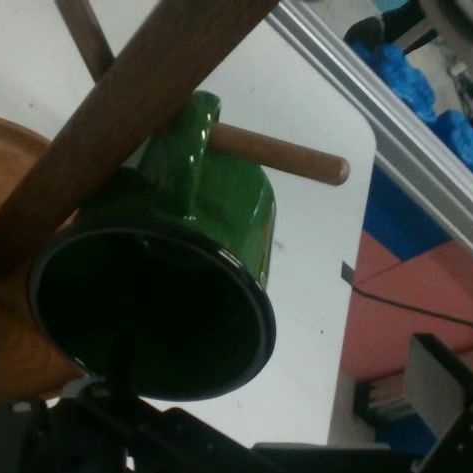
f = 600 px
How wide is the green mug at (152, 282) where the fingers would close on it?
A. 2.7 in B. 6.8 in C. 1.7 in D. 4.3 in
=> D
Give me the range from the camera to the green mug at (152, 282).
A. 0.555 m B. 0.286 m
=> B
